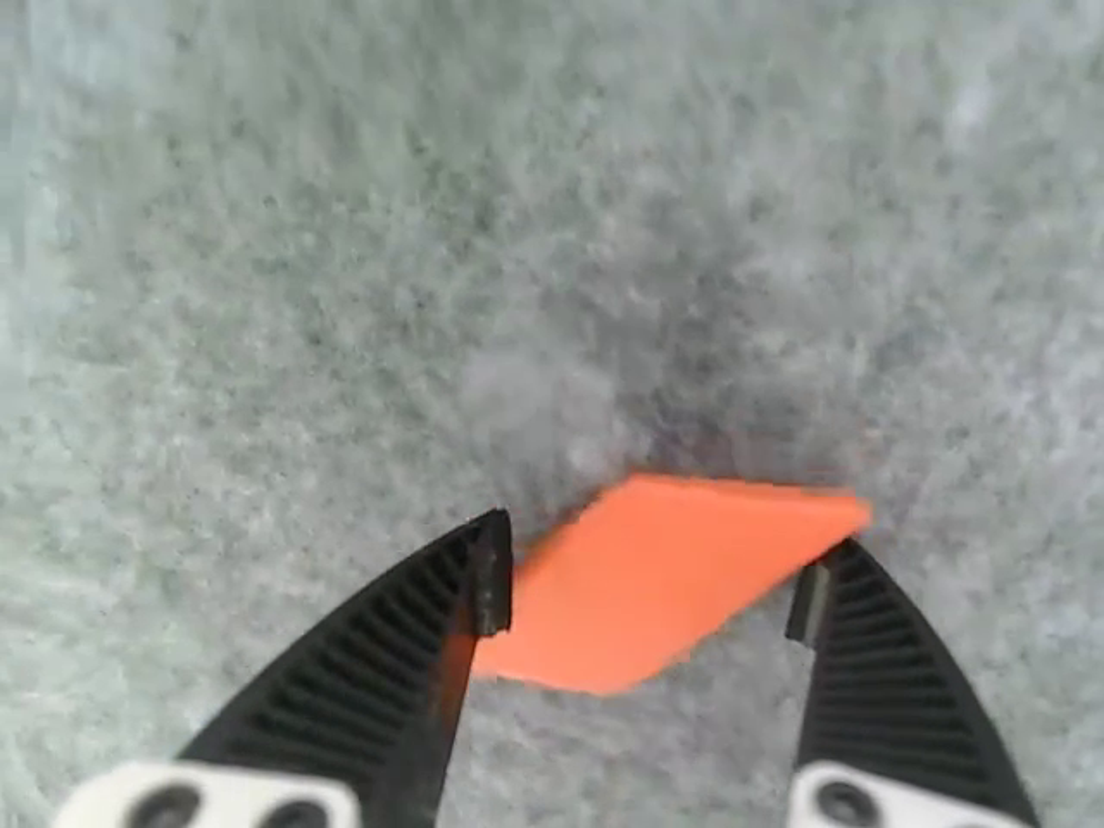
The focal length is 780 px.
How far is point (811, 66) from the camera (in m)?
0.103
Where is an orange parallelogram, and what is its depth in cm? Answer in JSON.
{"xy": [692, 561], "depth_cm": 11.9}
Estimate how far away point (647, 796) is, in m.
0.138
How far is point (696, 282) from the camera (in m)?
0.113
